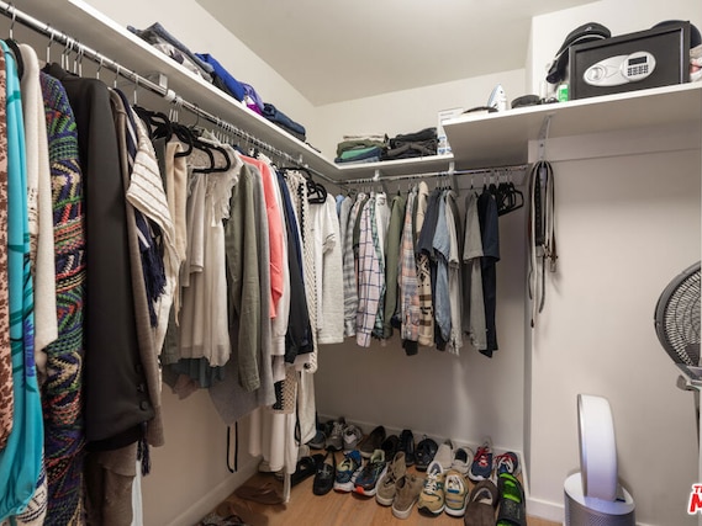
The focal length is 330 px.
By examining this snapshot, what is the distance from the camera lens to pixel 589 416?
124 centimetres

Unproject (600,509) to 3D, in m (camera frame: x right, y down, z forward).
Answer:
(0.94, 0.93, 1.23)

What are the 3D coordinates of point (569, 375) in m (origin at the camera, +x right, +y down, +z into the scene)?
(1.01, 0.52, 1.49)

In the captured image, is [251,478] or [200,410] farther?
[251,478]

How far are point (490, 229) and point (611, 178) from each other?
0.54 meters

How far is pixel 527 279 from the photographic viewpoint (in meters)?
1.74

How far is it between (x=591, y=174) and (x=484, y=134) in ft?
1.68

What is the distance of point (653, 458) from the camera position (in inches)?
54.7

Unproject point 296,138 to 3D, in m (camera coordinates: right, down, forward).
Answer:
(-0.27, -0.63, 1.64)

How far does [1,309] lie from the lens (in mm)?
486

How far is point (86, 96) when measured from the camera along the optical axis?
0.66m

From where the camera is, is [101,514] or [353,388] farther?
[353,388]

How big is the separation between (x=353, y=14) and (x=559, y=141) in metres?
1.17

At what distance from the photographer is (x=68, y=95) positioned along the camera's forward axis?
67 centimetres

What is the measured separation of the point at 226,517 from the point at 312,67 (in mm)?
2513

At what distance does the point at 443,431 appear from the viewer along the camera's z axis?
2170 mm

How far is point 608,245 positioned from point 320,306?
132 cm

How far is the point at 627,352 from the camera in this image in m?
1.42

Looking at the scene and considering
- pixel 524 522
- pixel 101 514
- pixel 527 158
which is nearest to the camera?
pixel 101 514

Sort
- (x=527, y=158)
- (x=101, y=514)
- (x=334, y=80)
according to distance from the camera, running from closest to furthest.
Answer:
(x=101, y=514), (x=527, y=158), (x=334, y=80)

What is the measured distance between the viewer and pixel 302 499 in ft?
5.52

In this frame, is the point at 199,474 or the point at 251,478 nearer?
the point at 199,474

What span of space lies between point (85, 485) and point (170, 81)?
111 centimetres
